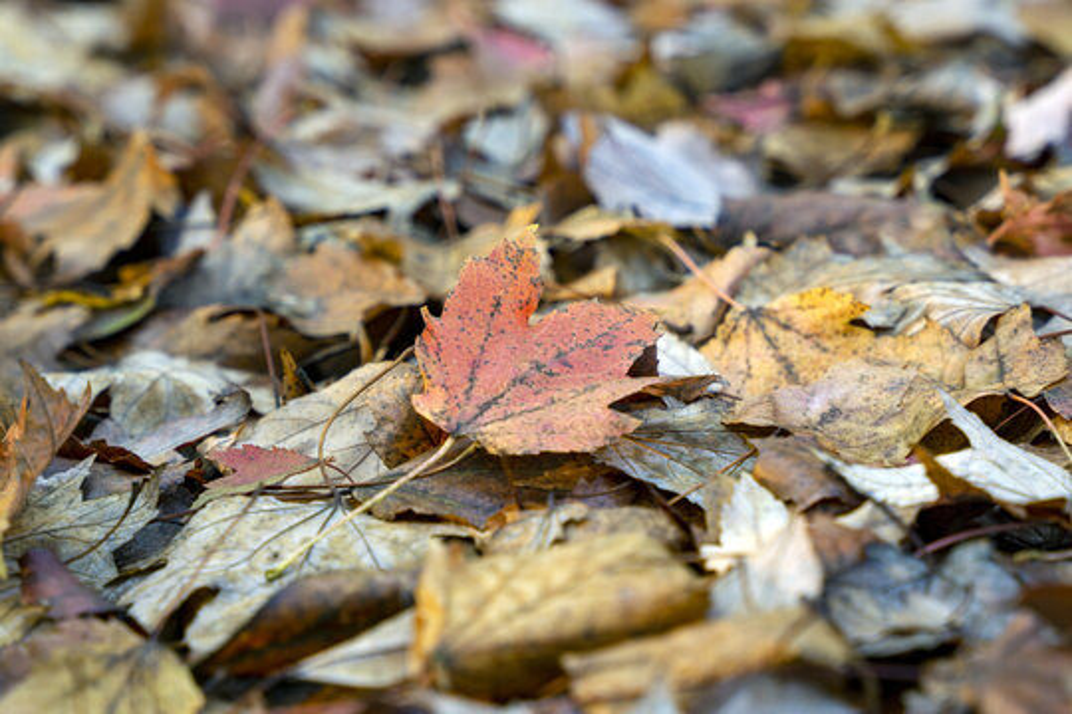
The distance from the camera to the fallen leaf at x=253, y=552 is 26 centimetres.
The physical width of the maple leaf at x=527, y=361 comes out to 5 centimetres.
